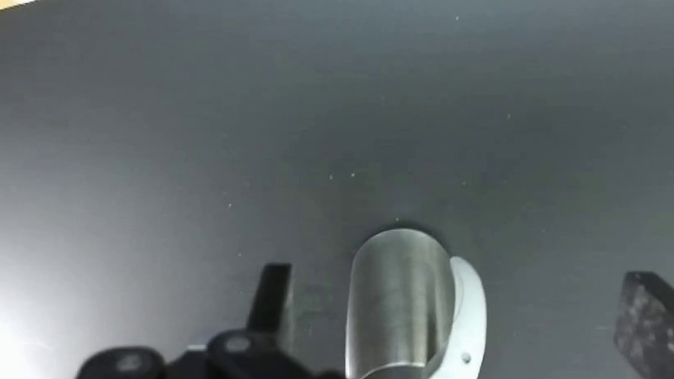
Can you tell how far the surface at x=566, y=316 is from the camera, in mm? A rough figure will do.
Somewhere near 590 mm.
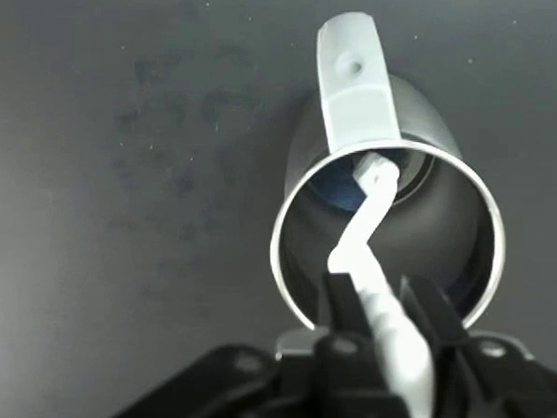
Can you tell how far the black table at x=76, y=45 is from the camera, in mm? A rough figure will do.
Somewhere near 470 mm.
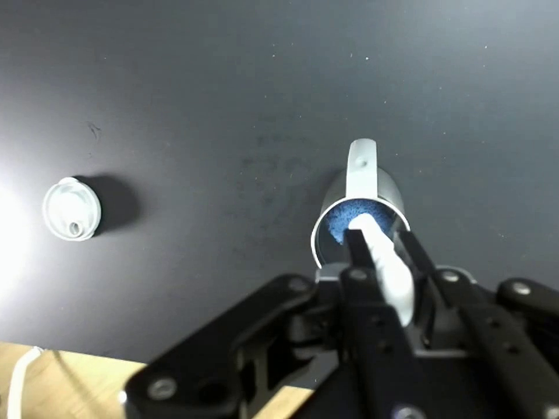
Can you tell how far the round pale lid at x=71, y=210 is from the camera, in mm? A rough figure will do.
Somewhere near 645 mm.
